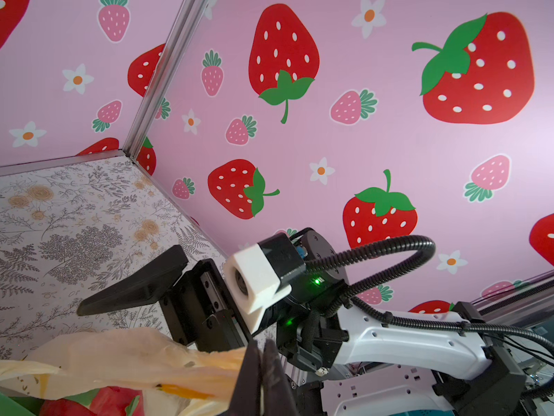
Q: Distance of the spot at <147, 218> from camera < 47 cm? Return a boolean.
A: false
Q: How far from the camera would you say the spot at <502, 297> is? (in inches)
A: 23.2 in
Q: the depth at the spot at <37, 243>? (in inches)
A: 15.5 in
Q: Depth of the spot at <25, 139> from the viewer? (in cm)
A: 45.4 cm
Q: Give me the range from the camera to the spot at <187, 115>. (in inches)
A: 26.2 in
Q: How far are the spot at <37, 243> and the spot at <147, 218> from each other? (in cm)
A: 22.8 cm
